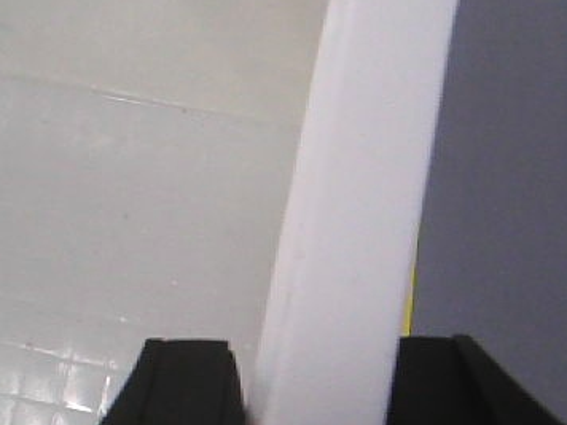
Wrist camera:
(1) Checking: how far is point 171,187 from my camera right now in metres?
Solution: around 0.322 metres
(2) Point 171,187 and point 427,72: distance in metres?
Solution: around 0.225 metres
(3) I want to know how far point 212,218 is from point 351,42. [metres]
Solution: around 0.216 metres
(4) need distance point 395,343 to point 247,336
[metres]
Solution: around 0.224 metres
